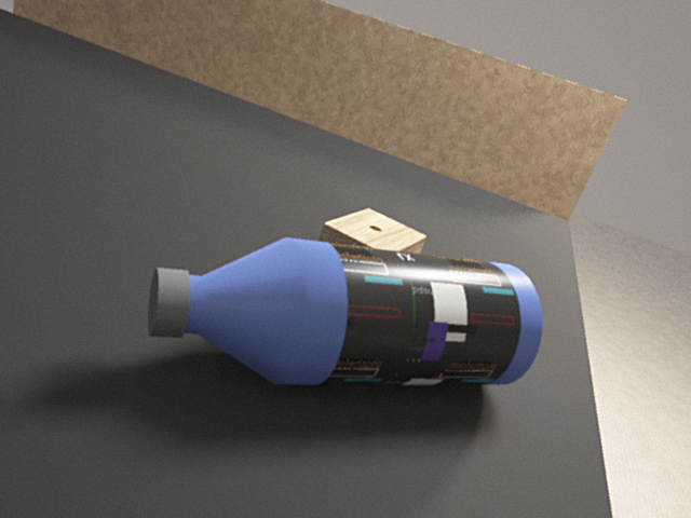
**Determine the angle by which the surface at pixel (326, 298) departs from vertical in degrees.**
43

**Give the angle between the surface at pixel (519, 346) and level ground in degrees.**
77

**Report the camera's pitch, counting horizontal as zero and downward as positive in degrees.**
23

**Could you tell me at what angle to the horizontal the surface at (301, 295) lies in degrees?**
53

